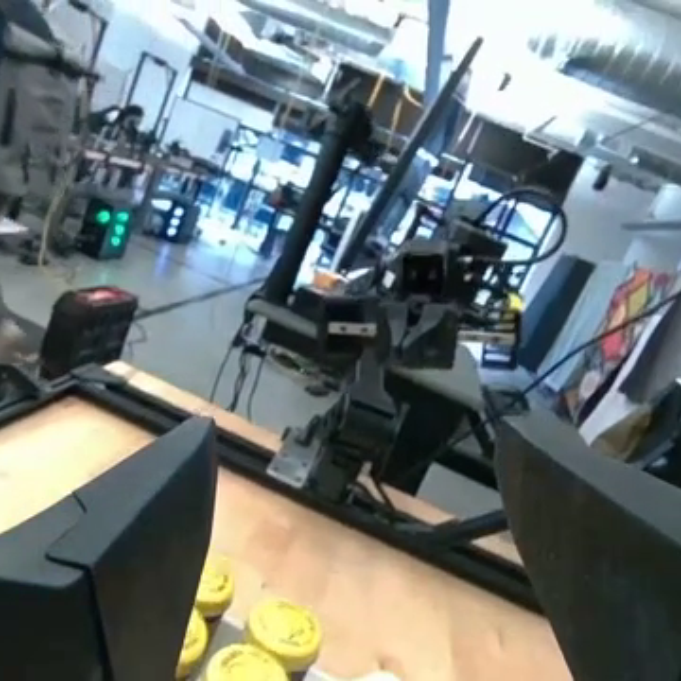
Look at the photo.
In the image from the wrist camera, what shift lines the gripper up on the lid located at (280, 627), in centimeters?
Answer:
2.1 cm left; 23.9 cm down
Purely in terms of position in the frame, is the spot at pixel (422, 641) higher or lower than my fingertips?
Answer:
lower
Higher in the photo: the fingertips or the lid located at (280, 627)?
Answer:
the fingertips
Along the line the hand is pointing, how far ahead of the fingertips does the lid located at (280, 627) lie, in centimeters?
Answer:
about 20.2 cm
